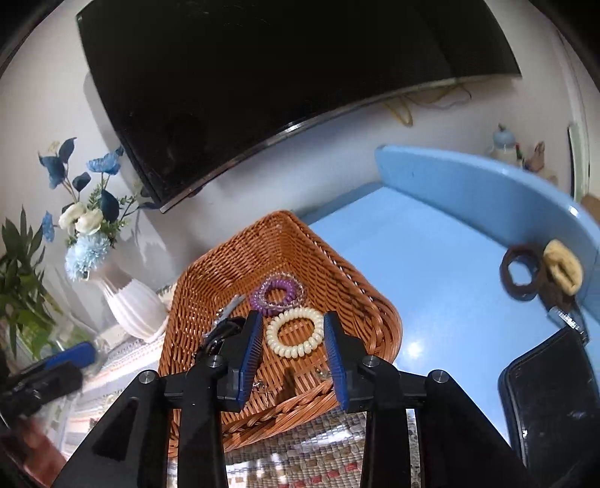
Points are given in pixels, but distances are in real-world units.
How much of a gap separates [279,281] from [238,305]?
2.43 inches

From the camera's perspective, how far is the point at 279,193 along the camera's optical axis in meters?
0.43

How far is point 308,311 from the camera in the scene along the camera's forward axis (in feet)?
0.68

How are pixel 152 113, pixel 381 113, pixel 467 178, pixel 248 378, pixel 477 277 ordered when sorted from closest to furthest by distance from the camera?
pixel 248 378 → pixel 477 277 → pixel 467 178 → pixel 152 113 → pixel 381 113

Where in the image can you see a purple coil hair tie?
(279, 295)

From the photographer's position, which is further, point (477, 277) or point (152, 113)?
point (152, 113)

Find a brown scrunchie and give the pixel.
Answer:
[519,274]

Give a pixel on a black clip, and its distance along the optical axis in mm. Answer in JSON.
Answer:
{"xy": [221, 330], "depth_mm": 210}

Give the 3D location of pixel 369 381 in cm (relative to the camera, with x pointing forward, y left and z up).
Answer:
(7.0, -2.6, -4.4)

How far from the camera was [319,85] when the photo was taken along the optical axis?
0.853ft

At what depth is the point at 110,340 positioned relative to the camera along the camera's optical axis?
415 mm

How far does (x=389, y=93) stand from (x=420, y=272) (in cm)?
28.0

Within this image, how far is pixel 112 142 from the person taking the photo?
0.31m

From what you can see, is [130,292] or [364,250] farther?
[130,292]

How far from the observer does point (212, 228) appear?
17.26 inches

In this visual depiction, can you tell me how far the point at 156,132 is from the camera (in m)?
0.25

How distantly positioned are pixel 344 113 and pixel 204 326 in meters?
0.35

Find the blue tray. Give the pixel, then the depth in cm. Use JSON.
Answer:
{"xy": [431, 244], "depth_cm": 23.1}

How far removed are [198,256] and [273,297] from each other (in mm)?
279

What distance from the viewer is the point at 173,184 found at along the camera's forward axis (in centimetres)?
29.3

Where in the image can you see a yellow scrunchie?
[563,267]

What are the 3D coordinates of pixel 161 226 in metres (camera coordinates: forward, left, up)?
(0.418, 0.276, 0.061)

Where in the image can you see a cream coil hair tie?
(296, 332)
